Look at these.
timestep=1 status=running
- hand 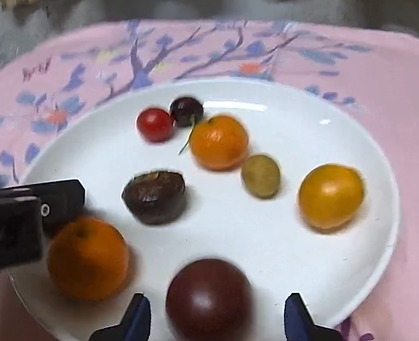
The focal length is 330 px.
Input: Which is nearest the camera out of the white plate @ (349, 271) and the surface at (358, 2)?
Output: white plate @ (349, 271)
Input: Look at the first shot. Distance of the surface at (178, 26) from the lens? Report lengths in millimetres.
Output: 520
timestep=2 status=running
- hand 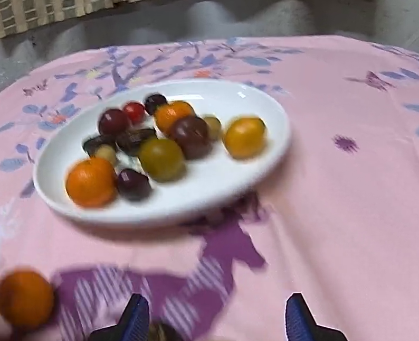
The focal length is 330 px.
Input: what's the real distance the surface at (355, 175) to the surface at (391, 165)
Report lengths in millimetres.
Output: 44
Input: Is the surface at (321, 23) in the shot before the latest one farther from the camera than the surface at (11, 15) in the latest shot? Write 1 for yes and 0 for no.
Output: 0
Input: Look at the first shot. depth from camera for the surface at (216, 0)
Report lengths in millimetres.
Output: 885
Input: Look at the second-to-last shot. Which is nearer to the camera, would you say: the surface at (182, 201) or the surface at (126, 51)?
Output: surface at (182, 201)
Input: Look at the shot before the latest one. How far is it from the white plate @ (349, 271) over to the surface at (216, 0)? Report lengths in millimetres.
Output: 928
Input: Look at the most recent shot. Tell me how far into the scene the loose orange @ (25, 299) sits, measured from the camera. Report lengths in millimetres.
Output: 175
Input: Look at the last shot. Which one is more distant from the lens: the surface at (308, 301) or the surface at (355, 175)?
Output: surface at (355, 175)
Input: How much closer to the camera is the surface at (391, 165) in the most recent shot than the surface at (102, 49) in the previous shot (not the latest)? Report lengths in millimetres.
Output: 200
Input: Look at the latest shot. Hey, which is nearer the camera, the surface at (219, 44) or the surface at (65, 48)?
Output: surface at (219, 44)
